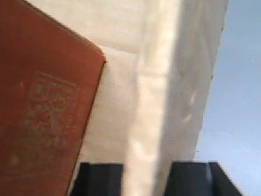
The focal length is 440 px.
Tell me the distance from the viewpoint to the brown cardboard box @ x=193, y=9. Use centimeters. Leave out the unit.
11.0
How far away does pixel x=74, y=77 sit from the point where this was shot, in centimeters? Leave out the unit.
25.2
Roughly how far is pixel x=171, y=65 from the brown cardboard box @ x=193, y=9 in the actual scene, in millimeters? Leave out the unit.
22
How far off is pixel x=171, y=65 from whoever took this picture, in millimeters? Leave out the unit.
97
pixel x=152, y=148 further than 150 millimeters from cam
No.
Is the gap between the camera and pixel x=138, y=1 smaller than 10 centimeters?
No.
